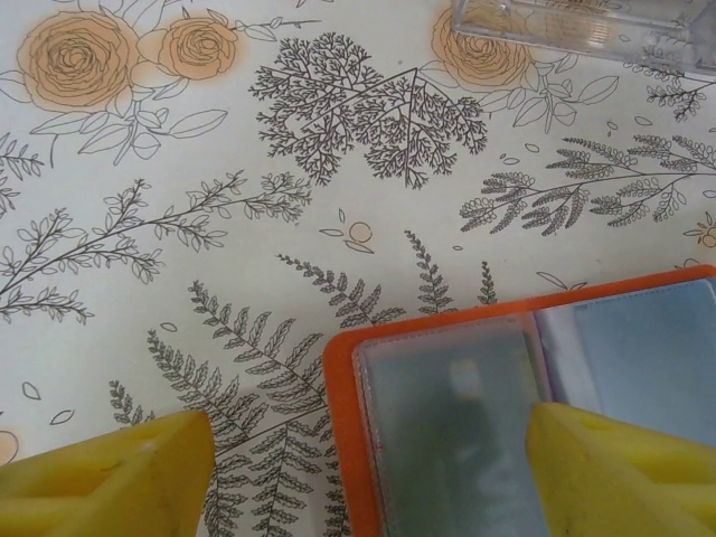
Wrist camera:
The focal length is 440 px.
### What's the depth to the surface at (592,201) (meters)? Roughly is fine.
0.16 meters

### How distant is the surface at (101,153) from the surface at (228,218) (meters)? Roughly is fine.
0.05 meters

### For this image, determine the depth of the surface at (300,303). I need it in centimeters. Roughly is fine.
14 centimeters

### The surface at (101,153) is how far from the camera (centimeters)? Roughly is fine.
15 centimeters

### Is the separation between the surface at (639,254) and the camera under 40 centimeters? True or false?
True

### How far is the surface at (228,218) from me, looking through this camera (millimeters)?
145 millimeters

